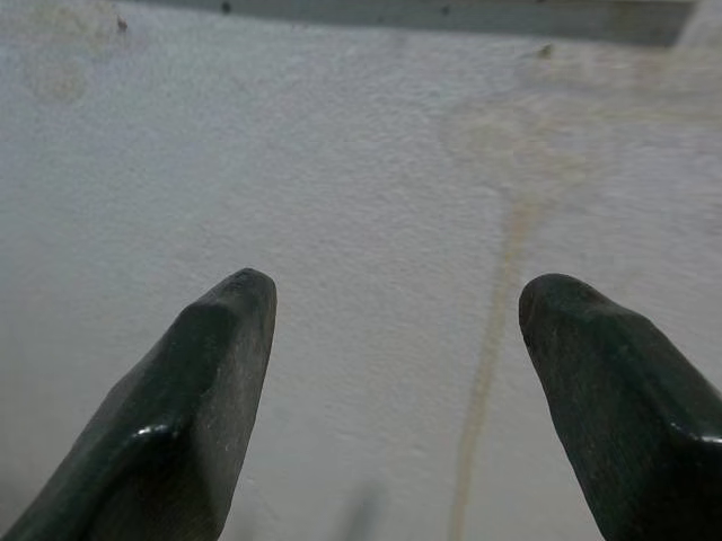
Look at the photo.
Seen from the camera, point 552,81 lies at a depth of 0.142 m.
Seen from the camera, point 636,95 lies at a depth of 0.136 m.
Seen from the camera, point 123,122 lies at a depth of 0.207 m.
Seen from the camera, point 289,165 lies at a depth of 0.188 m.
Seen from the camera, point 284,201 lies at a depth of 0.197 m.
